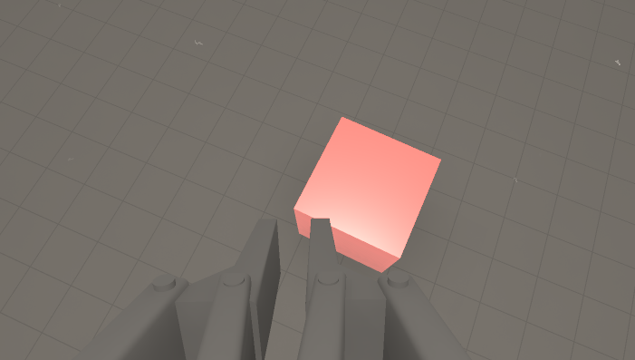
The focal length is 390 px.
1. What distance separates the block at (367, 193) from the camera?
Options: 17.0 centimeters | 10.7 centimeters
17.0 centimeters
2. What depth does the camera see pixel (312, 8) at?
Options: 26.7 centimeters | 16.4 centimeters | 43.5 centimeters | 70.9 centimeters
26.7 centimeters
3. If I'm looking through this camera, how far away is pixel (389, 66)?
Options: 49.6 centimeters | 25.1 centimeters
25.1 centimeters
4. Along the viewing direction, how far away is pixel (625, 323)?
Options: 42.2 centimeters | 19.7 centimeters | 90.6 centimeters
19.7 centimeters
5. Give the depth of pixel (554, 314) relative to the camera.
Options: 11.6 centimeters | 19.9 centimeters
19.9 centimeters
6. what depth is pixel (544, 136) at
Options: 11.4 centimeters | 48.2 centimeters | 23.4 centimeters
23.4 centimeters
